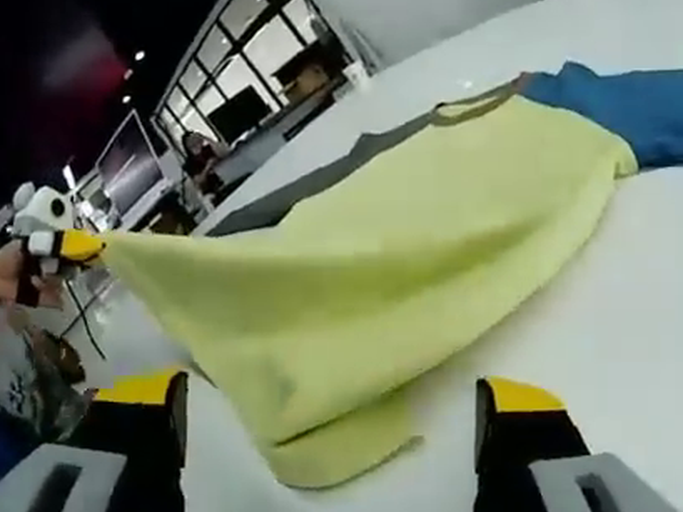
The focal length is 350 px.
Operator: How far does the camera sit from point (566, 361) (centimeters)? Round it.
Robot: 11 centimeters
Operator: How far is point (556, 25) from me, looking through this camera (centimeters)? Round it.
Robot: 43 centimeters
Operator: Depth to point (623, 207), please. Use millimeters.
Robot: 141 millimeters
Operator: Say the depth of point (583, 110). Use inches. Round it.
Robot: 8 inches
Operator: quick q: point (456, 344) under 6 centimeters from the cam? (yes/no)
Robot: no
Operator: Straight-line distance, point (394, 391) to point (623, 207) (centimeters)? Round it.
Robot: 15 centimeters
